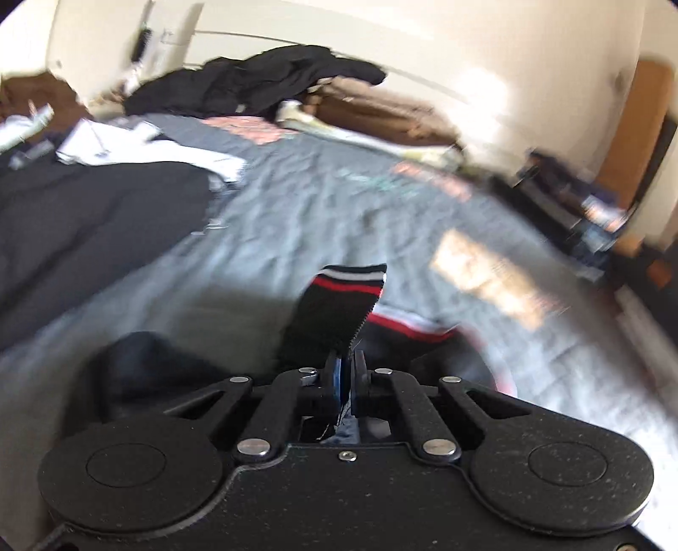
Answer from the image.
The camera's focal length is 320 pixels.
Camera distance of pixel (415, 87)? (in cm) 117.0 cm.
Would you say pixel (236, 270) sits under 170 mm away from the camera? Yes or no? No.
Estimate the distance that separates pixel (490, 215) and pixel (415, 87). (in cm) 79.9 cm.
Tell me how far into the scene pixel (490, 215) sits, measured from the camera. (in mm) 736 mm.
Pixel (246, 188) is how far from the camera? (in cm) 43.4 cm.
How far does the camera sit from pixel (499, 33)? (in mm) 1037 mm.
